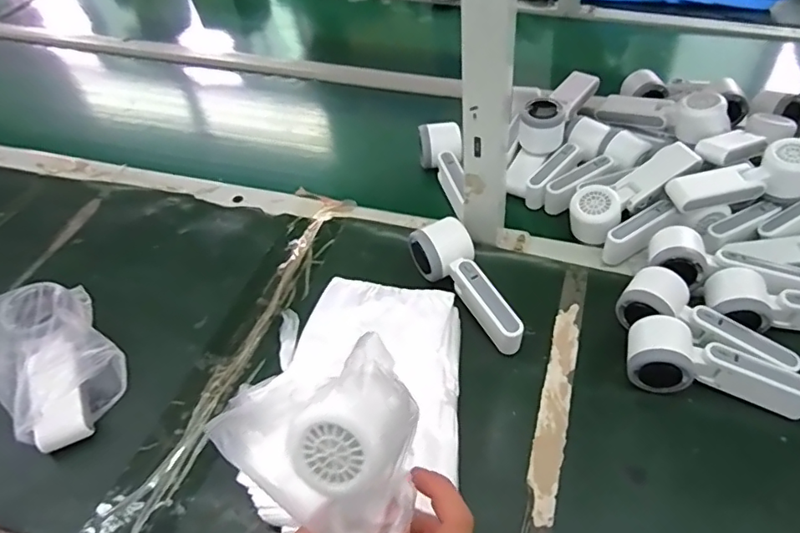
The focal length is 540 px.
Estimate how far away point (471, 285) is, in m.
0.534
